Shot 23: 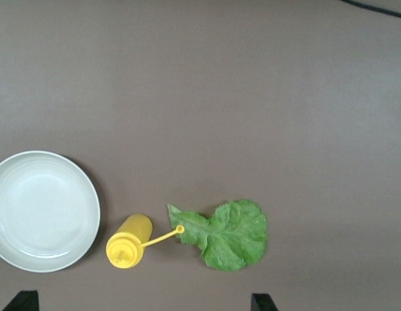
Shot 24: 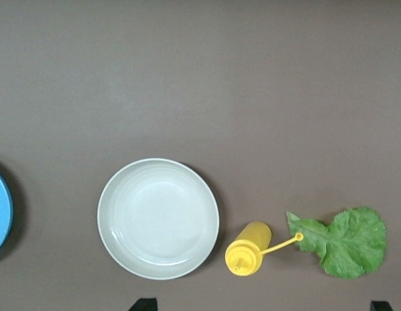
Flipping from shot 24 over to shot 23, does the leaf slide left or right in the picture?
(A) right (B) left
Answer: B
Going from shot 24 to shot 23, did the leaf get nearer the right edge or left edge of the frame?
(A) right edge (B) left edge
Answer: B
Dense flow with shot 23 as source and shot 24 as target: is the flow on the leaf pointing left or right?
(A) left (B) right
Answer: B
